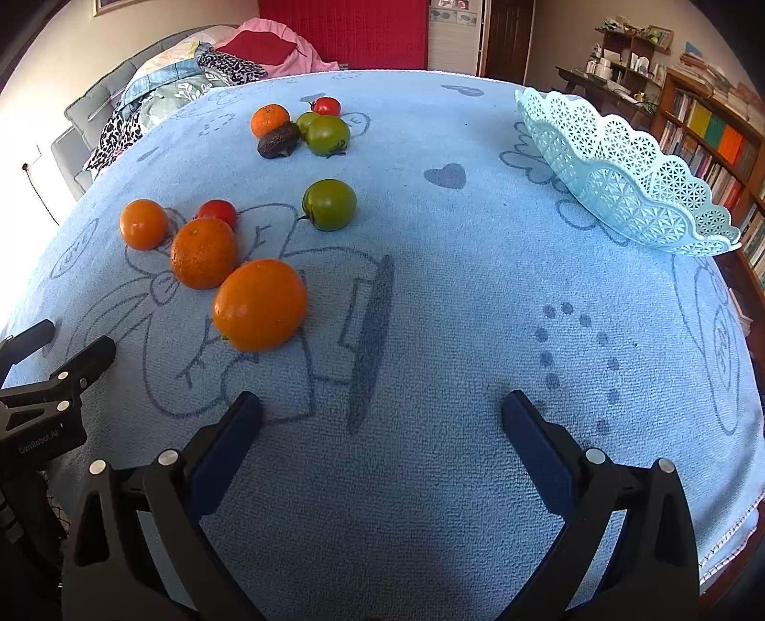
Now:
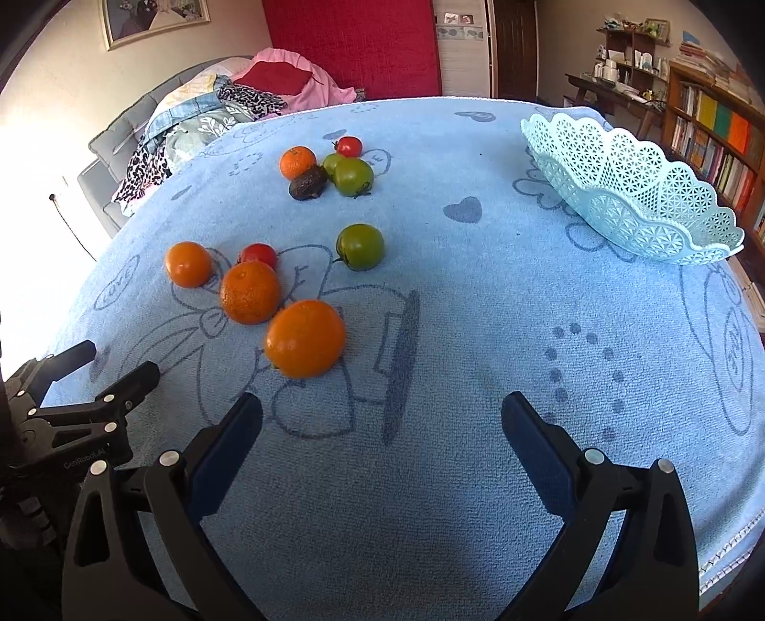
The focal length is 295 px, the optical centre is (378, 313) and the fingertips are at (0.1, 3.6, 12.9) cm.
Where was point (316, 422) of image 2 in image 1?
[271, 405]
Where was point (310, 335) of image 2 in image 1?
[265, 299]
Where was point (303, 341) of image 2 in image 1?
[256, 306]
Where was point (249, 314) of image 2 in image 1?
[200, 276]
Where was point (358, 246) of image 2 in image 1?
[327, 203]
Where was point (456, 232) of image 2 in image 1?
[437, 197]
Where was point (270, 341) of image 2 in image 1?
[218, 306]
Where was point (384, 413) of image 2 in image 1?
[349, 396]
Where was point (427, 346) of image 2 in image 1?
[401, 318]
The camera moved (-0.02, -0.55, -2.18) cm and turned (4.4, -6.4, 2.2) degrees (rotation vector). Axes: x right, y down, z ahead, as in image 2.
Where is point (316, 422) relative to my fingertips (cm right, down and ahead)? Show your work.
In image 1: (271, 405)
Lens distortion: small
With the camera's turn undone = (271, 405) rotated by (-4.4, 6.4, -2.2) degrees = (309, 430)
Shift in y = 430 - 422 = 8 px, too small to triangulate
Estimated depth: about 13.5 cm
Right of the camera: about -3.0 cm
Down from the camera: about 5.3 cm
From the fingertips = (right, down, depth) - fingertips = (-3.0, 5.3, 13.5) - (0.1, 3.6, 12.9) = (-3.1, 1.7, 0.6) cm
Between the fingers? maybe
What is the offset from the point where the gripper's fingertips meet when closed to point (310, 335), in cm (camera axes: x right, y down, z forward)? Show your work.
In image 1: (265, 299)
Lens distortion: too large to triangulate
Estimated depth: about 13.3 cm
Right of the camera = (x - centre x) * depth / focal length = (310 - 378) * 13.3 / 295 = -3.1 cm
Down from the camera = (y - centre y) * depth / focal length = (335 - 313) * 13.3 / 295 = 1.0 cm
From the fingertips = (right, down, depth) - fingertips = (-3.1, 1.0, 13.3) - (0.1, 3.6, 12.9) = (-3.2, -2.6, 0.4) cm
Between the fingers? no
